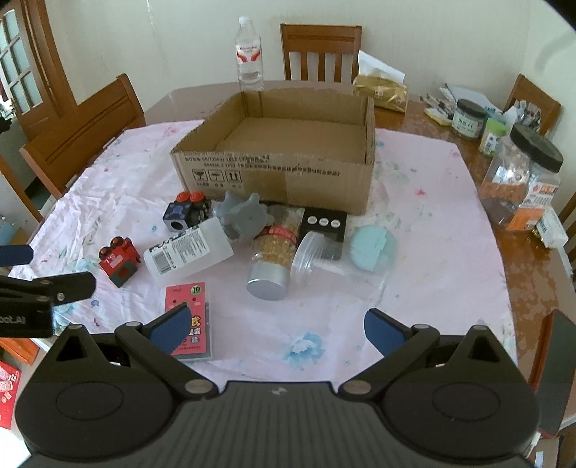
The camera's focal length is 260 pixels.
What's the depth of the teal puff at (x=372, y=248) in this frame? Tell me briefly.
Somewhere near 26.1 cm.

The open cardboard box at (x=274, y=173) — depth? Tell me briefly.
29.5 cm.

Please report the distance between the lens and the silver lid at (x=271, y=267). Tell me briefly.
Maybe 23.8 cm.

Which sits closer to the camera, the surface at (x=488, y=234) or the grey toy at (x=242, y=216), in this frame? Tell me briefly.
The nearer one is the grey toy at (x=242, y=216).

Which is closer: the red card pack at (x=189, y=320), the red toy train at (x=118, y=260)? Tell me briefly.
The closer one is the red card pack.

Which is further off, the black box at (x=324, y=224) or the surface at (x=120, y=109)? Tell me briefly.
That's the surface at (x=120, y=109).

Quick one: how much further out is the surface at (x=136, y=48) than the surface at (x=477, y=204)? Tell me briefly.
Close to 77.7 cm.

